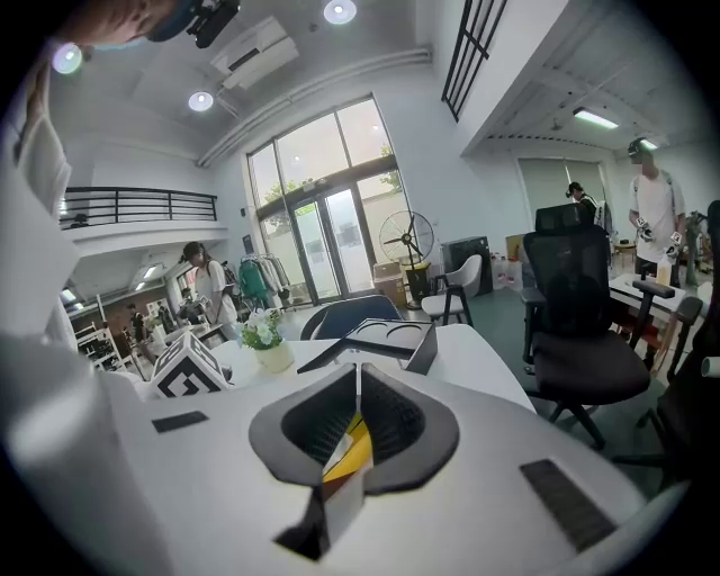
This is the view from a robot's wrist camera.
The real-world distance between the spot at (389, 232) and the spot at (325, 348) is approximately nine feet.
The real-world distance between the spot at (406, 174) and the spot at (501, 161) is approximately six feet.
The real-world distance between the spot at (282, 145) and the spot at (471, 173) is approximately fourteen feet.
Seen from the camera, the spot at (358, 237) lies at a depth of eleven feet.
